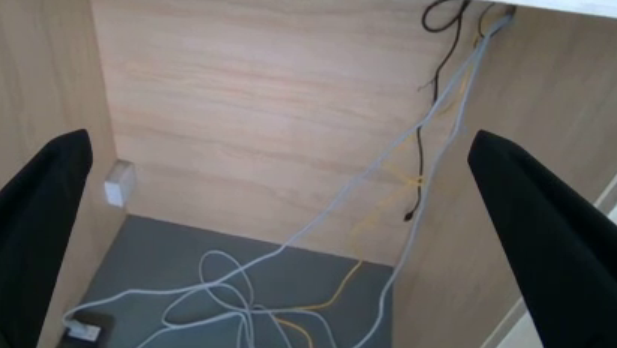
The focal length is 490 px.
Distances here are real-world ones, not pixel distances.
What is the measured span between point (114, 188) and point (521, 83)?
0.845 metres

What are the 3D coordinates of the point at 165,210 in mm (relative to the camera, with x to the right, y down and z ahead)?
(-371, 95, 1245)

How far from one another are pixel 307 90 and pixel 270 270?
484 millimetres

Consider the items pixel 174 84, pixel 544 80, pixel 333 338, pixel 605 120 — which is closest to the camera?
pixel 605 120

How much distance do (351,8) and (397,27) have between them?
85mm

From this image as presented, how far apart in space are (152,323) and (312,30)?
72.7cm

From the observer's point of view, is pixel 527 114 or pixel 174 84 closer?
pixel 527 114

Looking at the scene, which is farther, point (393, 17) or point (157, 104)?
point (157, 104)

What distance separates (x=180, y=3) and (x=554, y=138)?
618mm

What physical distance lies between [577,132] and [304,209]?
70.5cm

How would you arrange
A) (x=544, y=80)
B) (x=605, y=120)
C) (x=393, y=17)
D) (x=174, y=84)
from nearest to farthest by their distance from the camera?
(x=605, y=120) → (x=544, y=80) → (x=393, y=17) → (x=174, y=84)

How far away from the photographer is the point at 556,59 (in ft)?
2.018

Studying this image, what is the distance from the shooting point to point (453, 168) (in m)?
0.919

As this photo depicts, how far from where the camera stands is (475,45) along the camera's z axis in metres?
0.849

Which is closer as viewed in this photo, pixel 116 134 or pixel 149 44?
pixel 149 44

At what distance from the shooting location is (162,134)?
1060 millimetres

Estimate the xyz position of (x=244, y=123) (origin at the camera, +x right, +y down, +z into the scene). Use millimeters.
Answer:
(-134, -104, 1014)

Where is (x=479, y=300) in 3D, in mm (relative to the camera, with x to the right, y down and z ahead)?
(231, 172, 710)

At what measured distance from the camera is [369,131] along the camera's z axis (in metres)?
0.994

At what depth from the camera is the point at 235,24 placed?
2.830ft

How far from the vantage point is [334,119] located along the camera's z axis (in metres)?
0.983

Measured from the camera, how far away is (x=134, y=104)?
101.1 cm

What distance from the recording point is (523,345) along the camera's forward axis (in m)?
0.633
